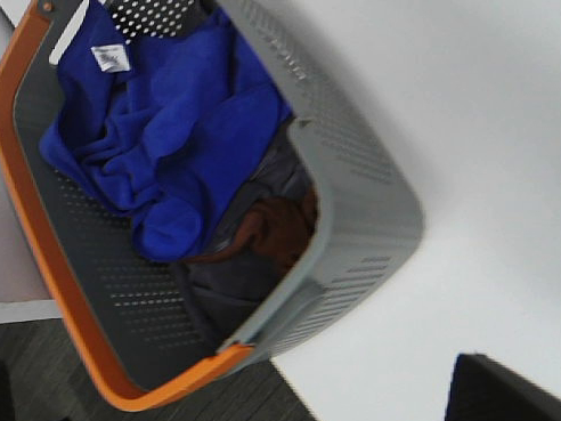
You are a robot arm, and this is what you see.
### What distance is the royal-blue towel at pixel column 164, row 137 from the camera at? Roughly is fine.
0.54m

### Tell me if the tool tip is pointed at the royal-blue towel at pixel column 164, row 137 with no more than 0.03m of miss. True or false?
False

